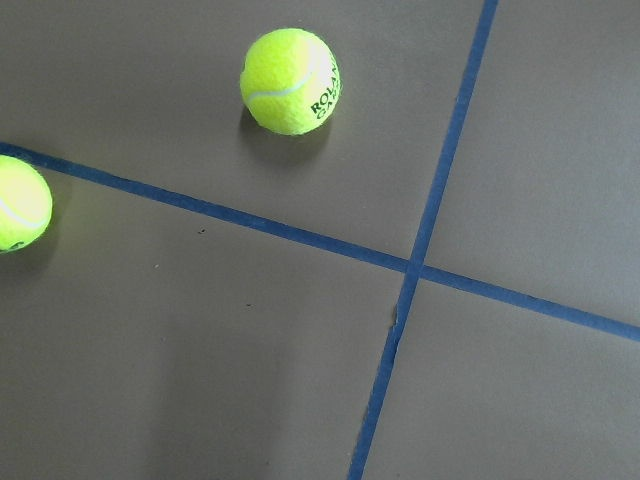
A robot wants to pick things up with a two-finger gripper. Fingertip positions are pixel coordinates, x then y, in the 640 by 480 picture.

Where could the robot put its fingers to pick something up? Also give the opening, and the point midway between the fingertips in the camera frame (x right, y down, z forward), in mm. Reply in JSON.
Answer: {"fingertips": [[228, 100], [353, 74]], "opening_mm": 87, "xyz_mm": [-21, -103, 315]}

